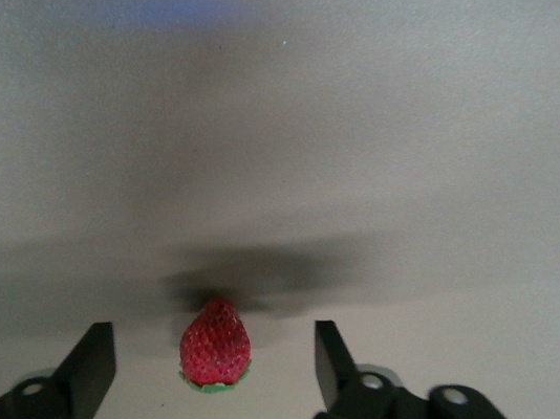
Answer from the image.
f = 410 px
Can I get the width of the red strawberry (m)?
0.028
